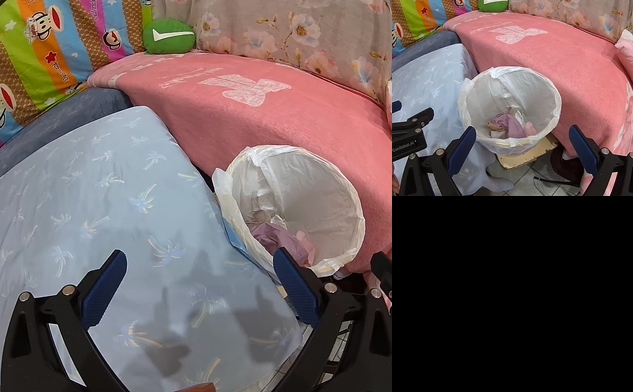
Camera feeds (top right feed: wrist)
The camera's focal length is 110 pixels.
### camera to the pink blanket at (568, 60) distance pls
Around 34.7 centimetres.

### Is the spot at pixel (479, 114) farther from the camera than the spot at pixel (545, 30), or is it the other way around?
The spot at pixel (545, 30).

### Distance from the spot at pixel (571, 82) to the pink blanket at (568, 60)?
Around 11.8 centimetres.

### The spot at pixel (579, 134) and the spot at pixel (517, 144): which of them is farther from the lens?
The spot at pixel (517, 144).

### How long would a straight line from the spot at pixel (517, 144) to the spot at pixel (545, 30) be?
Around 59.4 centimetres.

### When you look at this photo, can you tell me which of the two, the spot at pixel (461, 126) or the spot at pixel (571, 82), is positioned farther away from the camera that took it?
The spot at pixel (571, 82).

### From this vantage point, how far off is the spot at pixel (481, 177)?
Around 17.8 centimetres.

